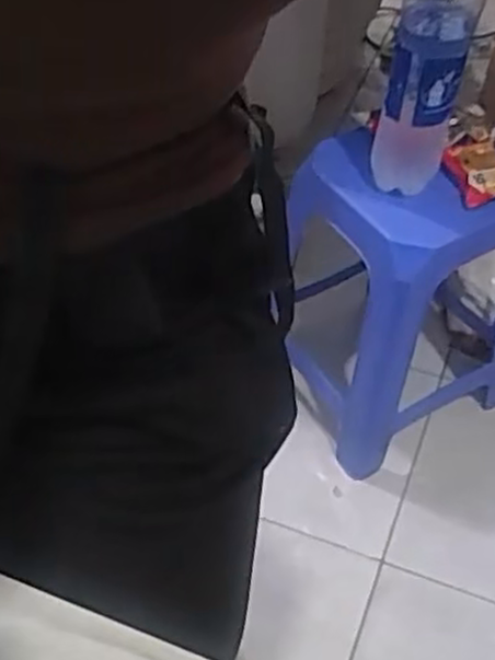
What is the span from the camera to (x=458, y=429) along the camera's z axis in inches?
58.14

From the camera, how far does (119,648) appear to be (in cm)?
36.7

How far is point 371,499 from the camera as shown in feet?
4.514

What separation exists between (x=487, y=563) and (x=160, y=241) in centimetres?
101.5

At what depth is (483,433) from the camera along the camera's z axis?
1475mm

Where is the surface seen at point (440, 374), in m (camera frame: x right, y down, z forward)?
(0.377, 0.091, 1.592)

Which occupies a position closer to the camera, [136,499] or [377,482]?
[136,499]

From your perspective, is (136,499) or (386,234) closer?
(136,499)

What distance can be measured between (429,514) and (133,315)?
1.005 metres

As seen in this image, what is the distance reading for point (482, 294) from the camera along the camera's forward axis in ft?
5.139

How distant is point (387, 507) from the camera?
136.6cm

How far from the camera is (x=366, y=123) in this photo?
1.272 m

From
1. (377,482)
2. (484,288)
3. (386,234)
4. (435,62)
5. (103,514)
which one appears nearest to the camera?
(103,514)

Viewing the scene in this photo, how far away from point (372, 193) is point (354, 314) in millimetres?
468

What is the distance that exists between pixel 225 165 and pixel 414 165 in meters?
0.678

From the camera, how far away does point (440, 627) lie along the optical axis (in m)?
1.208

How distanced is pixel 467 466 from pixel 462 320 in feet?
1.061

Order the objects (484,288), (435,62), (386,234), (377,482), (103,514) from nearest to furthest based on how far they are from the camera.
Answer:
(103,514) < (435,62) < (386,234) < (377,482) < (484,288)

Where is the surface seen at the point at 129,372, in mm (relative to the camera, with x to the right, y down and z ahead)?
(-73, 26, 487)

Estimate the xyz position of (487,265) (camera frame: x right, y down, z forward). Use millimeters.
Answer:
(449, -117, 1556)

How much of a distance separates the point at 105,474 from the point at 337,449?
983 mm

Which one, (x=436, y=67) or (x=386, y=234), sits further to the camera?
(x=386, y=234)

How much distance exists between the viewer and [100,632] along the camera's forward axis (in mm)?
373
